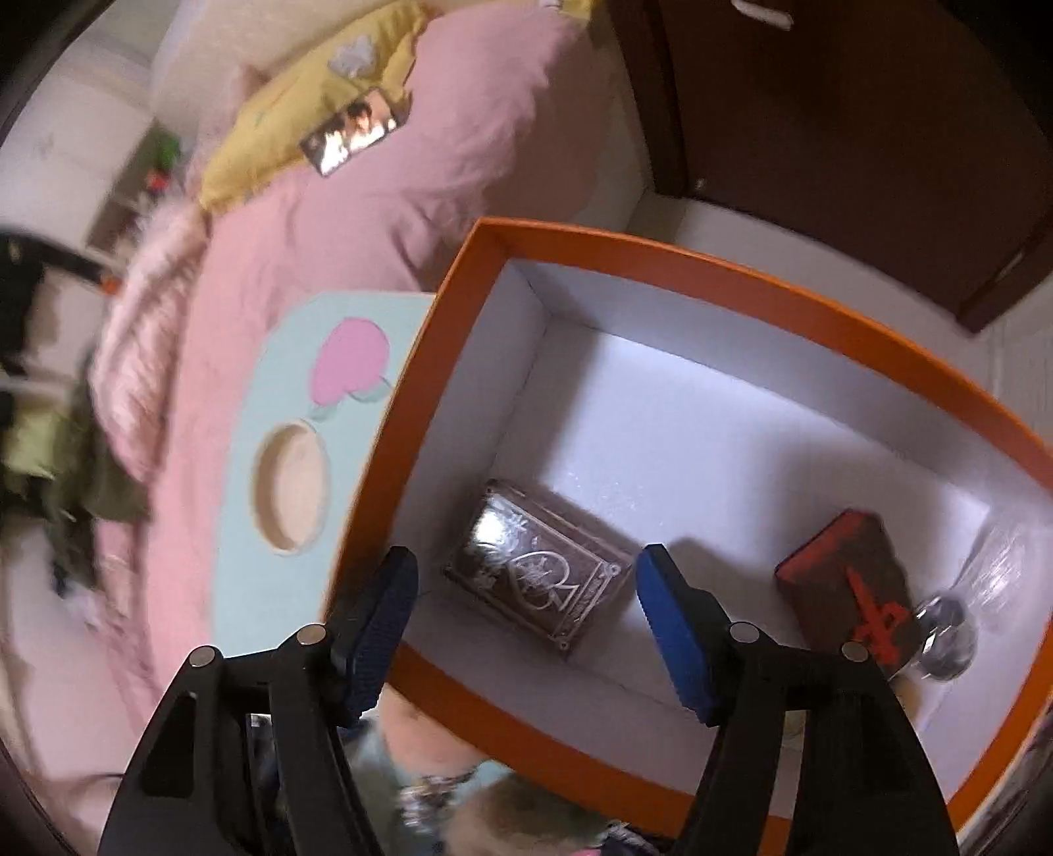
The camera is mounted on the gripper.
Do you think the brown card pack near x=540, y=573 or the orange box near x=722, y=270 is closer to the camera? The orange box, it seems.
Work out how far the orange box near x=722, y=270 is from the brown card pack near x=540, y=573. Just about 102 millimetres.
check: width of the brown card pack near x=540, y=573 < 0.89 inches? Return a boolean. False
